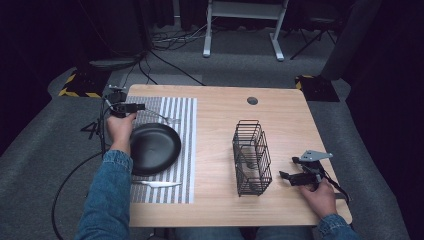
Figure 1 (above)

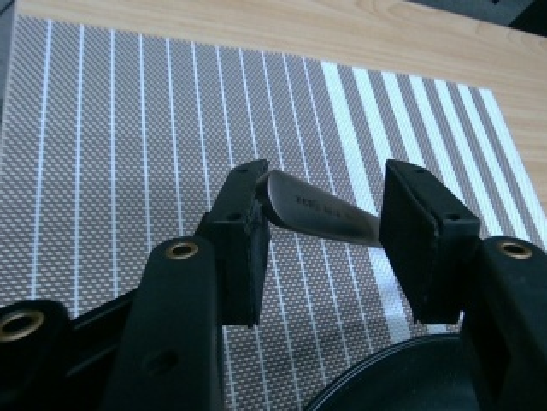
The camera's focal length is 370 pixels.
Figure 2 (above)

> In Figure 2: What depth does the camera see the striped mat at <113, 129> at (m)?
0.169
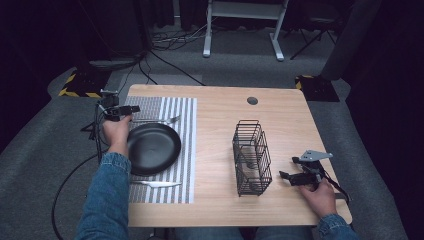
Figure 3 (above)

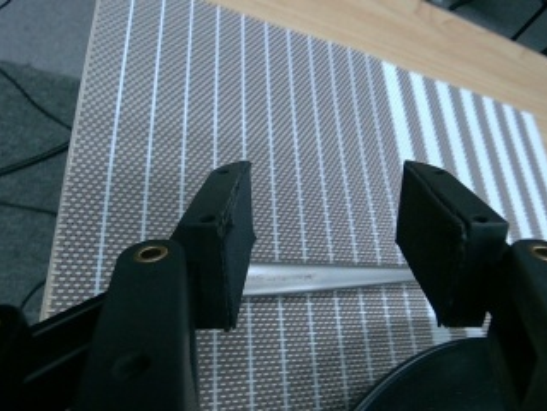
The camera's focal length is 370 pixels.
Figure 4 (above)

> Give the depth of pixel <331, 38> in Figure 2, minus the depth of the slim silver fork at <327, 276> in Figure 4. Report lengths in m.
0.086
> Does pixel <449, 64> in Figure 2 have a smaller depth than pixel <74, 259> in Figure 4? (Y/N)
N
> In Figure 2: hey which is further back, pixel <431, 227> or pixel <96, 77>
pixel <96, 77>
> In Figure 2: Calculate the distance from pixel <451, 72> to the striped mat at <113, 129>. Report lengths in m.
0.237
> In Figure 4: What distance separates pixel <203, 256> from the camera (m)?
0.081
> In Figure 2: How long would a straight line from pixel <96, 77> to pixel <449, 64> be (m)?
0.240
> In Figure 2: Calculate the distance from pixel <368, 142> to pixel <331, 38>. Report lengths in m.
0.079
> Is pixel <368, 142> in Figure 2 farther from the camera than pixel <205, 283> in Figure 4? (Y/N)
Y
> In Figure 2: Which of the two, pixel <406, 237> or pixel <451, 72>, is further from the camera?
pixel <451, 72>
